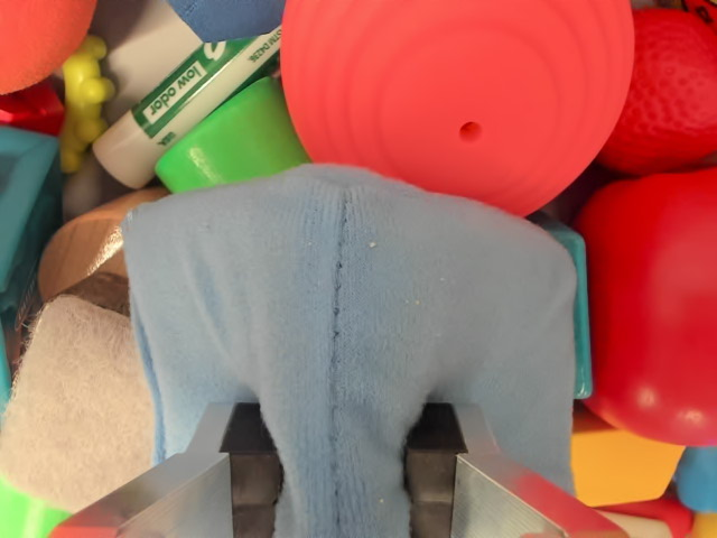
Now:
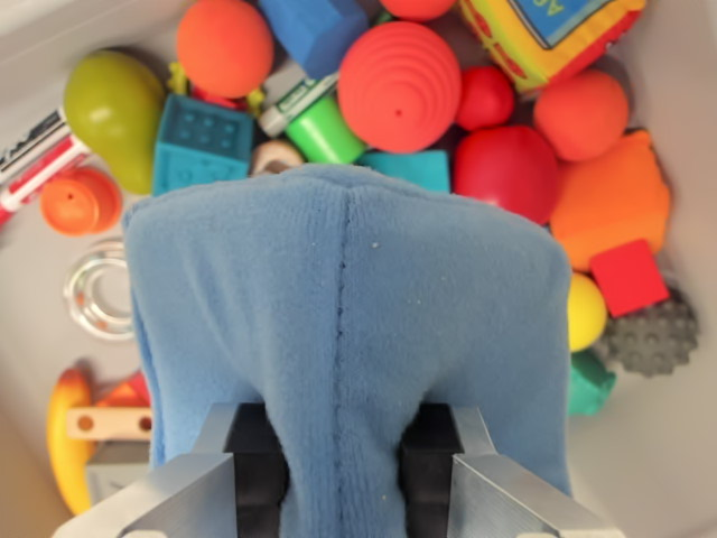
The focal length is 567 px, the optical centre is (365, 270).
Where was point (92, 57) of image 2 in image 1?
out of view
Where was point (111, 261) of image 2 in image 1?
out of view
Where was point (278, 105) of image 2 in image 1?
[140, 111]
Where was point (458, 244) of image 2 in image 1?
moved
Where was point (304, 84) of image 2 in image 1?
[201, 59]
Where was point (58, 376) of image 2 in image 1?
out of view
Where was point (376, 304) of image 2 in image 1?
moved
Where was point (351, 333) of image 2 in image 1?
moved
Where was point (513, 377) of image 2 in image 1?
moved
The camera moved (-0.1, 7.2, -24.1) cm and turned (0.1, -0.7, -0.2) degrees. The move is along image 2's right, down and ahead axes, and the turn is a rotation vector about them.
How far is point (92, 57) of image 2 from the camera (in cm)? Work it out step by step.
Same point in image 1: out of view, so can't triangulate
Estimated depth ≈ 37.3 cm
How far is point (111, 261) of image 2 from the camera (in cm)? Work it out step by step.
Same point in image 1: out of view, so can't triangulate
Estimated depth ≈ 44.3 cm
